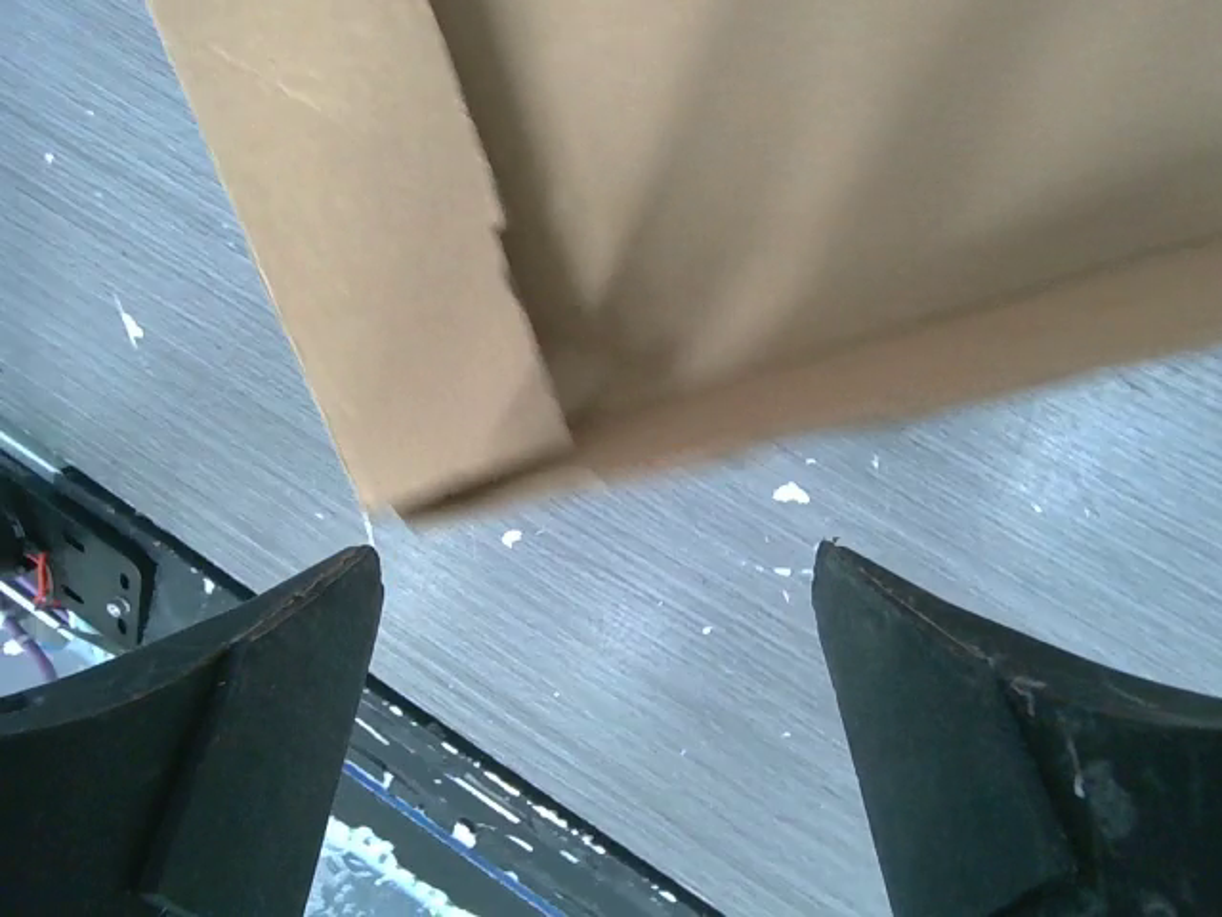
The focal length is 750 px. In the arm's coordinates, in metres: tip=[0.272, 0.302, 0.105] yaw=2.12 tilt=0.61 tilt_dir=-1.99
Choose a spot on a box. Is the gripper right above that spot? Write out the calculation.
Box: pixel (575, 243)
Where the gripper would land: (679, 450)
Error right in the image: about -0.040 m
Error up in the image: about 0.051 m
Image right, in the arm's axes = (cos(yaw), sin(yaw)) = (cos(2.12), sin(2.12)) = (-0.522, 0.853)
Image up, in the arm's axes = (-sin(yaw), cos(yaw)) = (-0.853, -0.522)
Move = error right * image right + error up * image up = -0.040 * (-0.522, 0.853) + 0.051 * (-0.853, -0.522) = (-0.023, -0.061) m
Target = tip + move = (0.272, 0.302) + (-0.023, -0.061) = (0.249, 0.241) m
Distance to move = sqrt((-0.023)^2 + (-0.061)^2) = 0.065 m
Lined up (within 0.02 m)? 0.065 >= 0.02, so no
